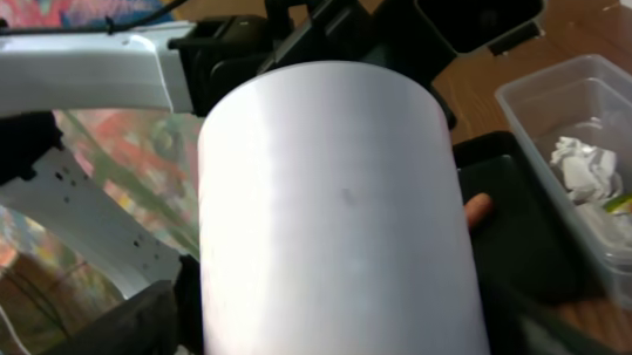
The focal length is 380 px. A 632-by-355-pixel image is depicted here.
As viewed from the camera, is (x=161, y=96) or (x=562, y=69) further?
(x=562, y=69)

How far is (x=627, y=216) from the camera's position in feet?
1.247

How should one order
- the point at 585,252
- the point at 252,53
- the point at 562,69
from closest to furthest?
the point at 252,53, the point at 585,252, the point at 562,69

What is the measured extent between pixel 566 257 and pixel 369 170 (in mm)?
429

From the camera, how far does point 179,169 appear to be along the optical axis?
113.7cm

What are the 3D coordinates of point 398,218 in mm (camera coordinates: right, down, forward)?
(17, 8, 77)

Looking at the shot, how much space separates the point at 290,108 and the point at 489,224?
475 mm

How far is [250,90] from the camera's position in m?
0.088

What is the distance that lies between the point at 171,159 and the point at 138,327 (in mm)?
1114

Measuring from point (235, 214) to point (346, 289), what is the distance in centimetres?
2.8

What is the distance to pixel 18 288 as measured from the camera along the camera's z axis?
1.433 m

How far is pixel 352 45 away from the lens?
0.169m

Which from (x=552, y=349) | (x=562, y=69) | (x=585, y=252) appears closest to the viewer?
(x=552, y=349)

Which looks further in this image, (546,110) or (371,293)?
(546,110)

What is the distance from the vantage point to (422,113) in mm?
93

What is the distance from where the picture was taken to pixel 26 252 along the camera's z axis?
58.32 inches

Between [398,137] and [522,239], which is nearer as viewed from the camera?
[398,137]

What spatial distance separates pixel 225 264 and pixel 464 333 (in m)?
0.050

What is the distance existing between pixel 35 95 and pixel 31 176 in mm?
103

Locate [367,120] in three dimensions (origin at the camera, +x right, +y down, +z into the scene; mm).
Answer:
(11, -13, 83)

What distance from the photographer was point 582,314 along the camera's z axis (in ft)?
1.199

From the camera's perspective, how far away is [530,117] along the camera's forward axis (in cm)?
54.7

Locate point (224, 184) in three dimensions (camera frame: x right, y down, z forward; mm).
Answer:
(-20, 2, 85)
